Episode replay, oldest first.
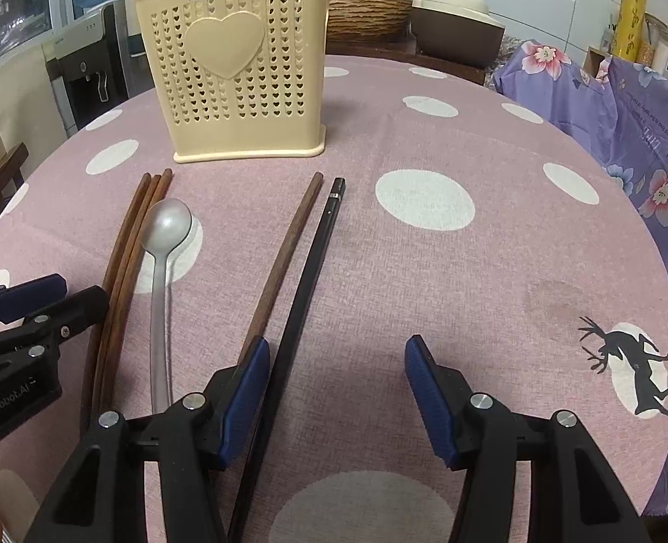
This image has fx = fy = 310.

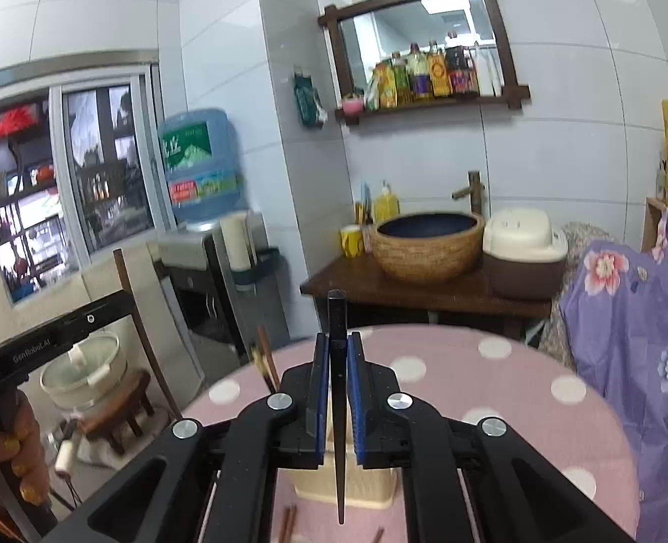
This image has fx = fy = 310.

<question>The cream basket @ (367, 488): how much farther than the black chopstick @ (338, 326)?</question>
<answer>167 millimetres</answer>
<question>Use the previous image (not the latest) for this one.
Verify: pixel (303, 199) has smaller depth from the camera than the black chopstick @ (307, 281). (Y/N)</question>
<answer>N</answer>
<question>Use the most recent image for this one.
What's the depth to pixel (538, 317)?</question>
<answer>685 millimetres</answer>
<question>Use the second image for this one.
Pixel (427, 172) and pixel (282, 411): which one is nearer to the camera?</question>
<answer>pixel (282, 411)</answer>
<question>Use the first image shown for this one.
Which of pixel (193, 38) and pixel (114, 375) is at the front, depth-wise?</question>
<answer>pixel (114, 375)</answer>
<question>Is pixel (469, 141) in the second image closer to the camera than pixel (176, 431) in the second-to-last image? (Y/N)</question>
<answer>N</answer>
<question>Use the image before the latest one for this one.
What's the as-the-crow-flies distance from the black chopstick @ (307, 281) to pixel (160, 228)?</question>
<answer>95 millimetres</answer>
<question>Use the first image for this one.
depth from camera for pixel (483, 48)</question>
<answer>502 millimetres</answer>
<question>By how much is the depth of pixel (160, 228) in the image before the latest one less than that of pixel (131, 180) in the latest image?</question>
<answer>859 millimetres</answer>
